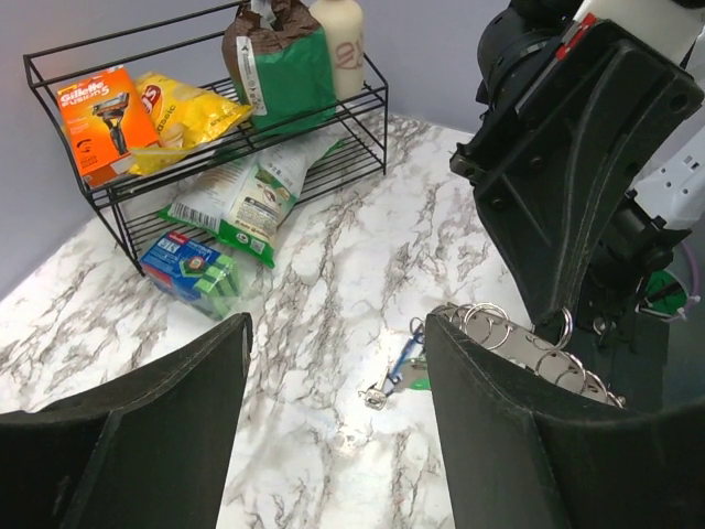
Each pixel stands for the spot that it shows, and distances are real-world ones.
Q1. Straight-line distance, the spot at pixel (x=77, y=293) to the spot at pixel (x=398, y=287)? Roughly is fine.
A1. They're about 47 cm apart.

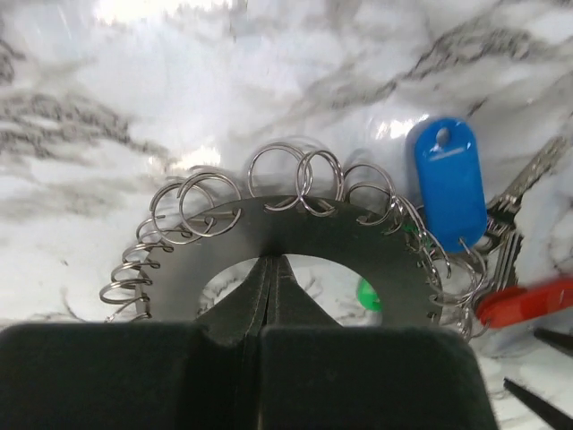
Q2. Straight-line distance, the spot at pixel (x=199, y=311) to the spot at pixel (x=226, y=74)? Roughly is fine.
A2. They're about 11 cm apart.

